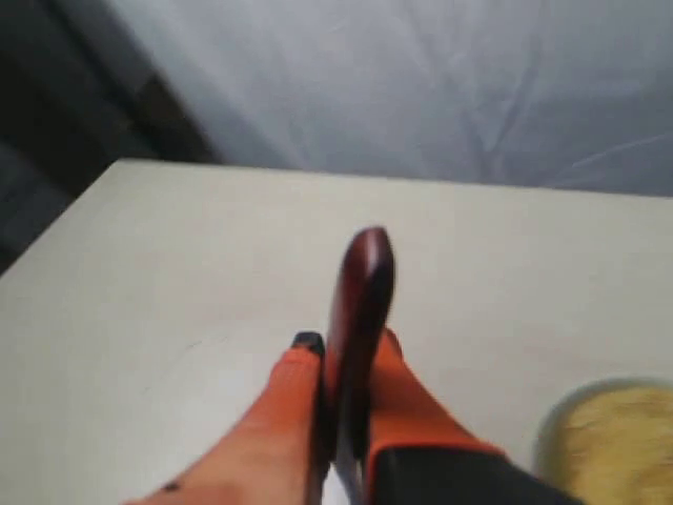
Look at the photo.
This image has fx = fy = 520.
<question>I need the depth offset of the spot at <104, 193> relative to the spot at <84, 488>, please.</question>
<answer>13.0 in</answer>
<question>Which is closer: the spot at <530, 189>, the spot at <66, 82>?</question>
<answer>The spot at <530, 189></answer>
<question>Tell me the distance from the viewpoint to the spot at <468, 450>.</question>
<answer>2.8 in</answer>
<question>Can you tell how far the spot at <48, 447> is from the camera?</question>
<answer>18.1 in</answer>
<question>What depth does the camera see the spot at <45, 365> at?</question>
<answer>21.1 in</answer>
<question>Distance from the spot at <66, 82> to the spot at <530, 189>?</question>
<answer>30.4 in</answer>
